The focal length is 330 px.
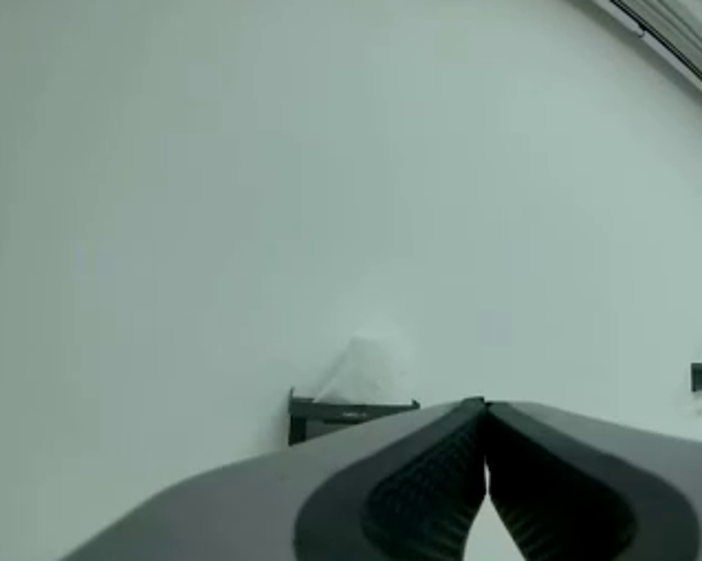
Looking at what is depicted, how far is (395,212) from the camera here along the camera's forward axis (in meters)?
0.59

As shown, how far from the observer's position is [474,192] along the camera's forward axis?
0.62 meters

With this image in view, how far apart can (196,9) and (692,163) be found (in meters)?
1.69

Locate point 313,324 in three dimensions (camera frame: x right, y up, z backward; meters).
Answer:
(-0.060, -0.070, -0.553)

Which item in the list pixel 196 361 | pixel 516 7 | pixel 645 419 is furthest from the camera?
pixel 516 7

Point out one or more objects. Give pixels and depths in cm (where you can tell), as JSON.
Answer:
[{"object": "pale roll", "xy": [355, 366], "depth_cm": 54.6}, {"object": "holder", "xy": [353, 414]}]

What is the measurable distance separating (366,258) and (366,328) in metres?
0.12

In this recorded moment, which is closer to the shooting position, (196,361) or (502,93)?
(196,361)

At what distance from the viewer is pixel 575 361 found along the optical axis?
23.93 inches

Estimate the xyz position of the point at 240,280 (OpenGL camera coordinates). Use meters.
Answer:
(-0.173, -0.002, -0.548)

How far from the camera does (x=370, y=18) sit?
0.65 m

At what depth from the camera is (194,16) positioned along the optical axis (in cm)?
58.5

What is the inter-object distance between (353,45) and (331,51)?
0.05 m

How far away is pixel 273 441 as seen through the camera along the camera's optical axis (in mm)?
522

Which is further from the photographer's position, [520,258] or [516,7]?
[516,7]

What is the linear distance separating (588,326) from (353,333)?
1.732 ft

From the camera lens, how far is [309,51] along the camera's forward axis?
612 mm

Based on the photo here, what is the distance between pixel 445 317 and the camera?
1.909 ft
